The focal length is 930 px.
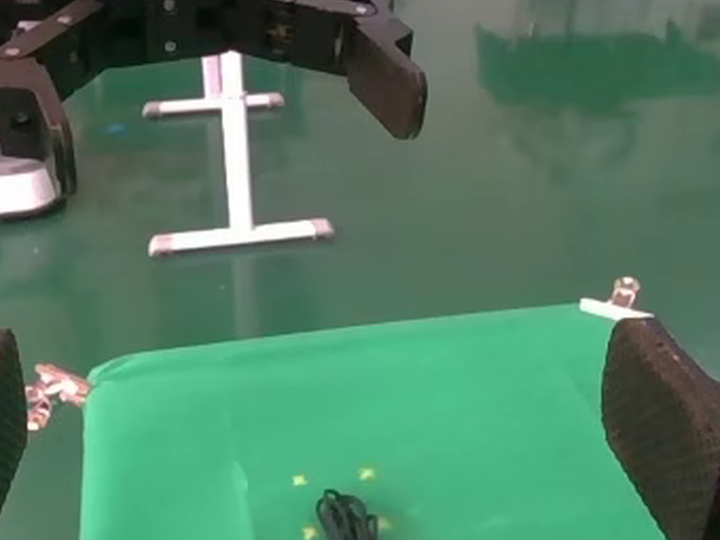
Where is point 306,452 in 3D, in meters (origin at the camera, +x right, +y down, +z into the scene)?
(-0.051, 0.168, 0.845)

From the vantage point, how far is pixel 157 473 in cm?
81.1

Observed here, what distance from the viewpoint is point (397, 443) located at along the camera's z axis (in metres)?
0.858

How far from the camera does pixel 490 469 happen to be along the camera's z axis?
2.730 feet

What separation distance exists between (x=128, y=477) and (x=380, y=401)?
0.255 meters

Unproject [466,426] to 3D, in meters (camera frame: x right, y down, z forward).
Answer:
(0.098, 0.148, 0.881)

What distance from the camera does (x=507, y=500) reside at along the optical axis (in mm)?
801

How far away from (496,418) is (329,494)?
0.196 m

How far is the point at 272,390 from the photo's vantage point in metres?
0.920

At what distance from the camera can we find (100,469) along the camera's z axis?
0.812 meters

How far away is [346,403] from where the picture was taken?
907mm

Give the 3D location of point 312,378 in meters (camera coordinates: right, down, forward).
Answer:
(-0.050, 0.110, 0.936)

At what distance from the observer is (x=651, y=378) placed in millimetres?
139

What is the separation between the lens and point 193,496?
0.789 metres
